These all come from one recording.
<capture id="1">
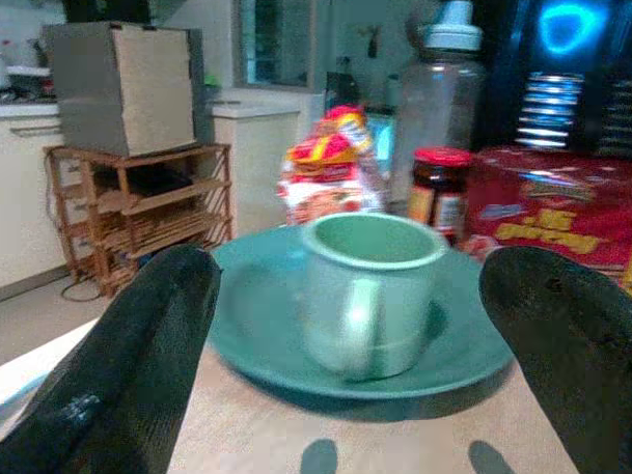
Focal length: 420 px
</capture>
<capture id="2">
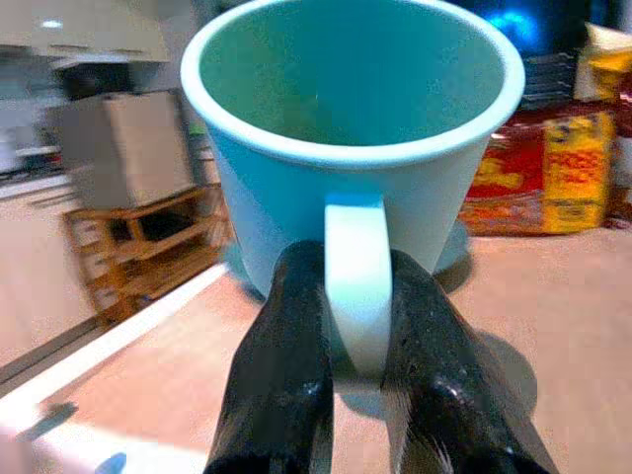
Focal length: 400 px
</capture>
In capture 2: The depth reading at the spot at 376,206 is 7.8 centimeters.
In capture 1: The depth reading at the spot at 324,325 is 23.2 centimeters.
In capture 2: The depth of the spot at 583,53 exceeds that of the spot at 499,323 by 20.7 centimeters.
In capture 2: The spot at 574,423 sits 17.8 centimeters from the camera.
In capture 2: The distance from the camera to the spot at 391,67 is 12.8 centimeters.
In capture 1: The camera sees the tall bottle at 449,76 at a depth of 43.3 centimeters.
